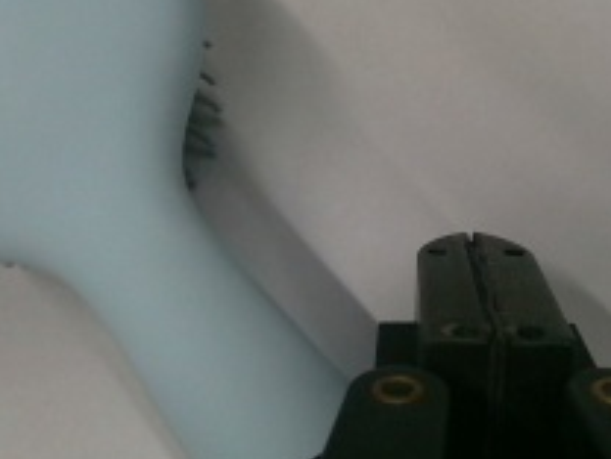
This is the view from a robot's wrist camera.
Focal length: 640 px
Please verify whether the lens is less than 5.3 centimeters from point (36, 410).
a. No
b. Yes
a. No
